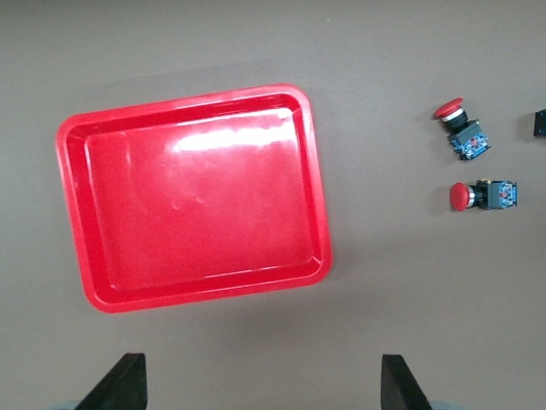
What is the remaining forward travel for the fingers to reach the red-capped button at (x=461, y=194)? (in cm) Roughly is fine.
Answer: About 36 centimeters
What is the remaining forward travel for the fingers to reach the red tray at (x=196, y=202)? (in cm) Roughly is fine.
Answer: About 38 centimeters
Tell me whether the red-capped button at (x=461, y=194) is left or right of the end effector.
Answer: Right
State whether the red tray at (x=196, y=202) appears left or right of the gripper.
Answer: Left
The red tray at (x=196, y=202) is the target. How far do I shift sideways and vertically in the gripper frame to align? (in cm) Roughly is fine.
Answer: 12 centimeters to the left, then 4 centimeters up
